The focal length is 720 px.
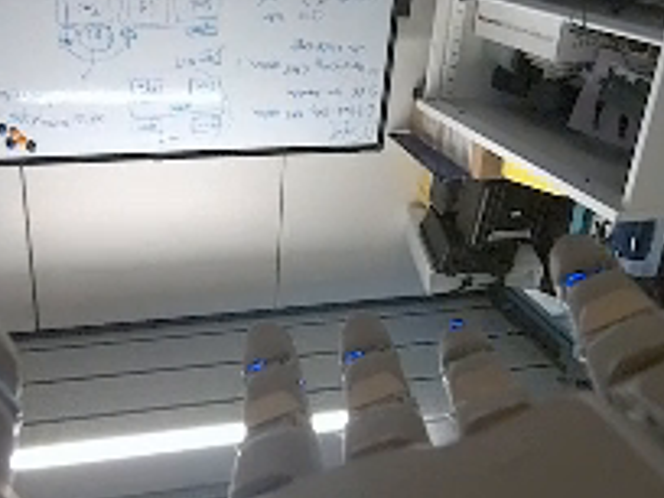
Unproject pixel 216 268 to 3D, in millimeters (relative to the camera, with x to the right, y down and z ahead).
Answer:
(-435, 66, 2594)

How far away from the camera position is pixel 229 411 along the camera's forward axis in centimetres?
218.3

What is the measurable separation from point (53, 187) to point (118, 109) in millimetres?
446

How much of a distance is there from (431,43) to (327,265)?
2.722 feet

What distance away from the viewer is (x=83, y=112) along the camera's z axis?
1994 millimetres

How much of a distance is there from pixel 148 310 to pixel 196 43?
961mm

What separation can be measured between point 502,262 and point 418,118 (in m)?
0.526

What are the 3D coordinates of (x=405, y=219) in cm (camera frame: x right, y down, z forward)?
(25.4, -9.9, 277.0)

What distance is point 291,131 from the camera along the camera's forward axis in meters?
2.226

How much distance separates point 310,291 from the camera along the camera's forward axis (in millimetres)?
2759

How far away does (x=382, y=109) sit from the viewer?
227.7cm

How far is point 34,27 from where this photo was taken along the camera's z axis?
1.856 meters

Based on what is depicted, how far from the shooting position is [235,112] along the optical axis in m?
2.147

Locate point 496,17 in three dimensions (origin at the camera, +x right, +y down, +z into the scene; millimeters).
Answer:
(461, -619, 2213)

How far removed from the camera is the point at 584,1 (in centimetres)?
202.5

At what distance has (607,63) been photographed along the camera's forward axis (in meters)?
1.856
